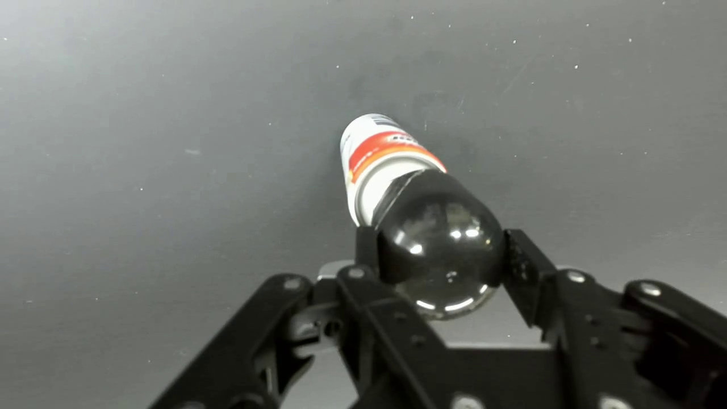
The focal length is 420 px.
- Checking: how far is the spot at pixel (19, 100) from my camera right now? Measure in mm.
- 303 mm.
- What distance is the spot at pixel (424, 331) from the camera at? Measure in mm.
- 92 mm.
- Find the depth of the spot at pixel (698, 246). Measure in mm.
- 406 mm.
